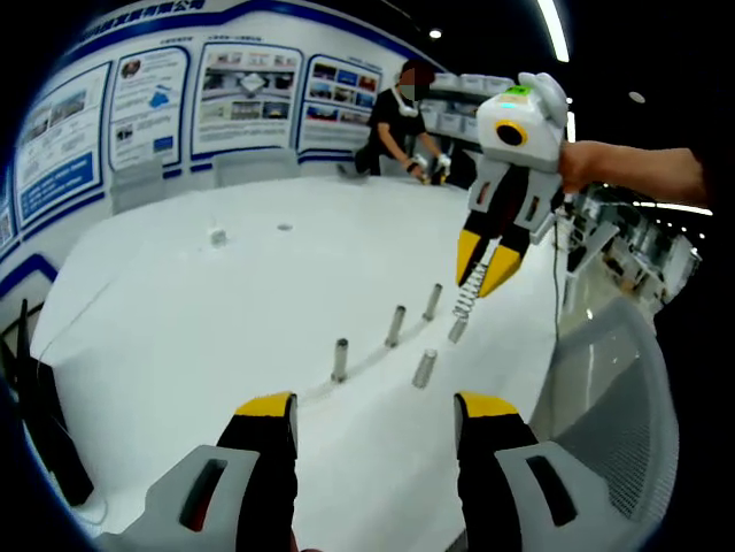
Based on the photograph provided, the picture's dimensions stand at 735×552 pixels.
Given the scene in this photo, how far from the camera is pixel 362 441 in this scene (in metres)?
0.19

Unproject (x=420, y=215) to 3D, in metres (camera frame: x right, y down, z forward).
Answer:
(0.172, -0.231, 0.813)

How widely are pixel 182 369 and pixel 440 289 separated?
343 mm

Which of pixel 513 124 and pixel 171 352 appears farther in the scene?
pixel 171 352

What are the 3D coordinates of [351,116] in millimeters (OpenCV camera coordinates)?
(-209, -1790, 2201)

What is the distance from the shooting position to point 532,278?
0.55 metres

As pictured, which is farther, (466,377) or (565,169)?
(466,377)

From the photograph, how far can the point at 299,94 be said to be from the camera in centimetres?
169.5

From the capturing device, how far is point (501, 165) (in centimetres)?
18.3

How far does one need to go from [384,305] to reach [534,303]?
13.56 inches

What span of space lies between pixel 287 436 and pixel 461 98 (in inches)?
123.40

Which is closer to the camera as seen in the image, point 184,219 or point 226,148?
point 184,219

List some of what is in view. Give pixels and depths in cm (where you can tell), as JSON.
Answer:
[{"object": "pin", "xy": [432, 301], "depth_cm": 33.4}, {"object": "near-upright spring", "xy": [465, 301]}]

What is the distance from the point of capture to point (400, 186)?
4.110 feet

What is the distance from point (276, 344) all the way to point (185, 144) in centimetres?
205.7

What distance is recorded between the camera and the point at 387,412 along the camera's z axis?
0.22m

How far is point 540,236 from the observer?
16.1 centimetres

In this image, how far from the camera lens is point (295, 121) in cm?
184.8
